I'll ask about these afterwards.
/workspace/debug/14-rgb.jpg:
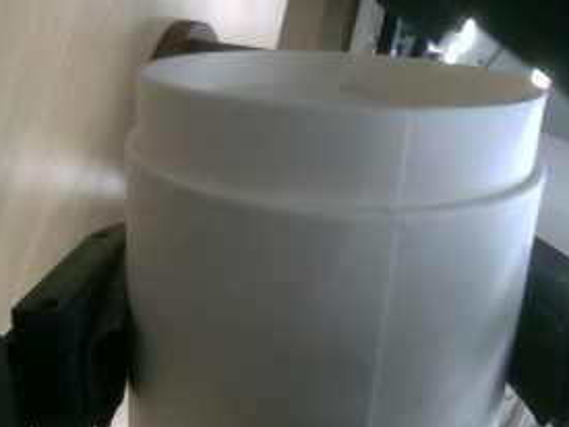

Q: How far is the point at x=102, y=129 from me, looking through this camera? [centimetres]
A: 20.4cm.
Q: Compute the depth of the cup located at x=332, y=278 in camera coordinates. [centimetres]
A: 5.0cm.
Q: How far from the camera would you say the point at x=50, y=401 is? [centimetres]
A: 6.3cm.
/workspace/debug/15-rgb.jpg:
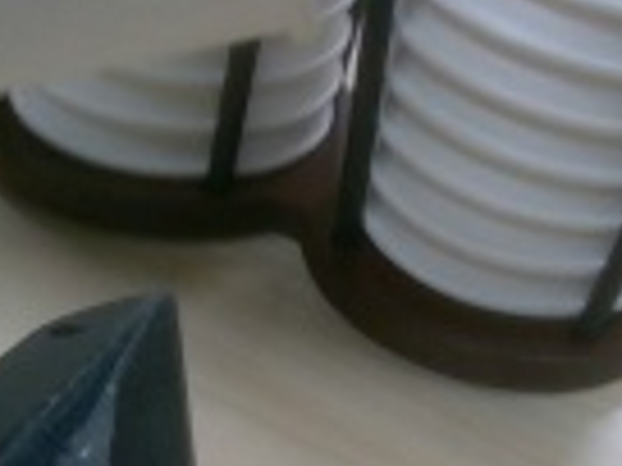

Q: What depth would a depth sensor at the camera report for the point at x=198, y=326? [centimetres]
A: 24.1cm.
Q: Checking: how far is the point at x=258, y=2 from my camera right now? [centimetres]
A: 12.0cm.
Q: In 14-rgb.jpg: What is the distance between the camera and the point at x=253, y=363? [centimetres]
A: 5.4cm.
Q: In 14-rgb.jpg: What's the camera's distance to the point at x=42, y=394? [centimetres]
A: 6.3cm.
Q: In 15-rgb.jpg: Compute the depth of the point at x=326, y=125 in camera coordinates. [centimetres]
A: 27.7cm.
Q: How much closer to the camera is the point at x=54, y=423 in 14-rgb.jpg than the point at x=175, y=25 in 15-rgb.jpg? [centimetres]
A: 5.8cm.
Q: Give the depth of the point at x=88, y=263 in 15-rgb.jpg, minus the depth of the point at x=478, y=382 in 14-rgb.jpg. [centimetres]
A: 19.4cm.
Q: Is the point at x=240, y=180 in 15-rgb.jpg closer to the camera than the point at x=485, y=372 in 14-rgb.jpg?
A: No.
